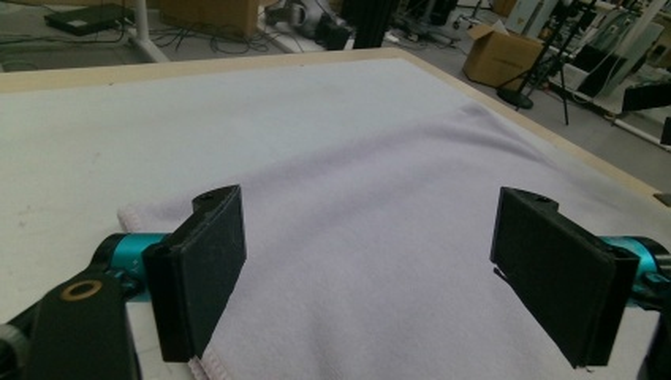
I'm wondering how far the towel at (380, 181) is from point (242, 86). Reply in plain English. approx 6.6 in
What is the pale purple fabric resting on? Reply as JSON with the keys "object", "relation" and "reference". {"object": "pale purple fabric", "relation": "on", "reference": "white tabletop"}
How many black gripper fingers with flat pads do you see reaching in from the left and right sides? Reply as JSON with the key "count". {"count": 2}
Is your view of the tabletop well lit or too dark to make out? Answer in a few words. Well lit
What depth does the camera see point (518, 73) at? Reply in plain English. That's 98.1 in.
From the camera, how far is the towel at (380, 181)? Reply in plain English. The camera is 10.7 in from the towel at (380, 181).
